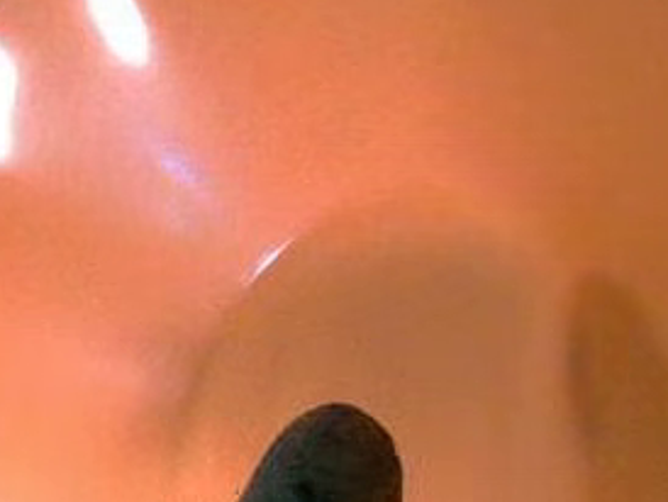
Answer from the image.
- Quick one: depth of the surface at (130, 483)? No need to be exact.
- About 0.20 meters.
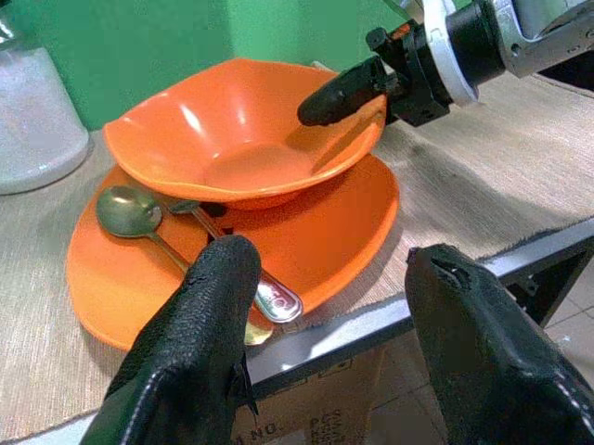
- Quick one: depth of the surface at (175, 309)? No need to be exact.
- About 0.07 meters.
